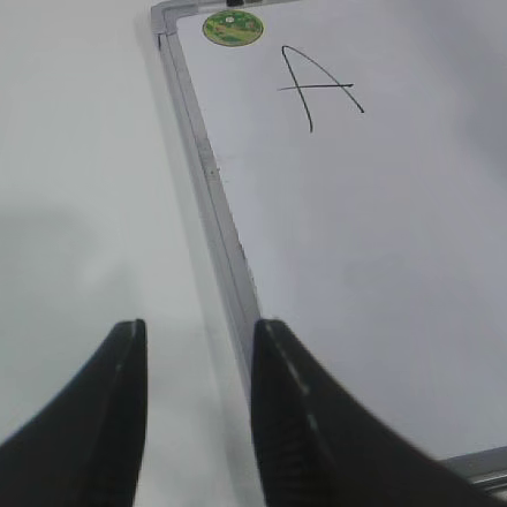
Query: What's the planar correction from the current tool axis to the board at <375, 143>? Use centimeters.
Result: 14.7 cm to the right; 3.9 cm down.
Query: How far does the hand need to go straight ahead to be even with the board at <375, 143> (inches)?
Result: 14.0 in.
